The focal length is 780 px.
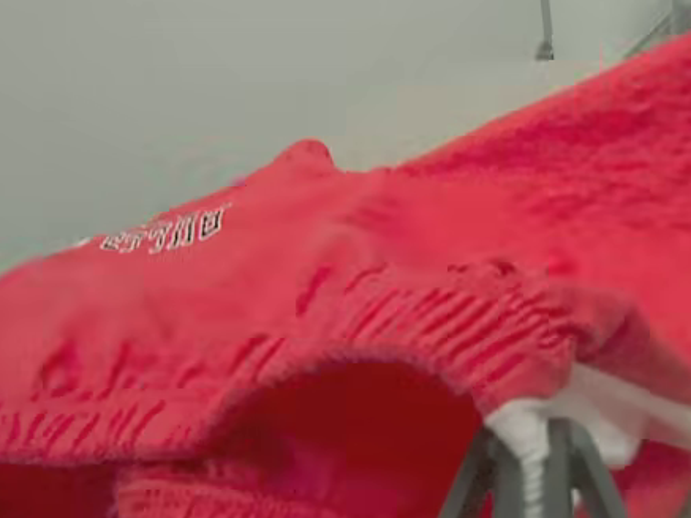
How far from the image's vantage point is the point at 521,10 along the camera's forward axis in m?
1.183

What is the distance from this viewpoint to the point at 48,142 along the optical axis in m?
0.687

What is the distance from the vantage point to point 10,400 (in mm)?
184

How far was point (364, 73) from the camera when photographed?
0.947 m

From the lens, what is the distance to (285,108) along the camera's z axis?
863mm

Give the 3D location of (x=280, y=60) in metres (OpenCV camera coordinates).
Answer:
(-0.058, -0.196, 0.855)

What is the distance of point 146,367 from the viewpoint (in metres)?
0.182

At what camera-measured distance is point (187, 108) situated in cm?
77.8

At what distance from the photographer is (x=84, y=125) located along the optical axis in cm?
70.6

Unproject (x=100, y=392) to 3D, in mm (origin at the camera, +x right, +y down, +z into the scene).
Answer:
(-51, 29, 179)

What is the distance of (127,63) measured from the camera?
73.2cm

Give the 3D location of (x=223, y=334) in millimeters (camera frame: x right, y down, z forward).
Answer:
(-26, 17, 182)
